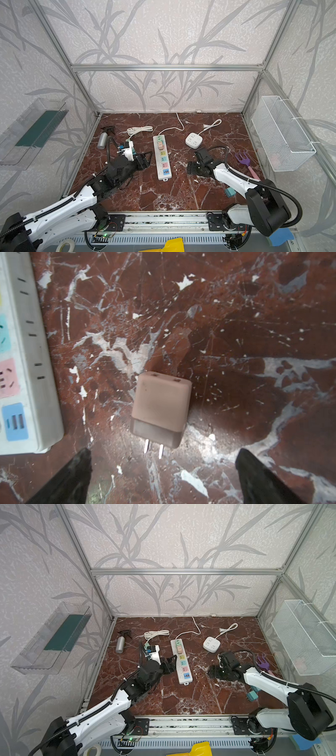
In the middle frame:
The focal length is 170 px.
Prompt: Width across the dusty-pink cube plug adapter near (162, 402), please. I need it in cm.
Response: Approx. 4 centimetres

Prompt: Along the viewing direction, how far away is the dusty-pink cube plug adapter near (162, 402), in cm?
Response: Approx. 12 centimetres

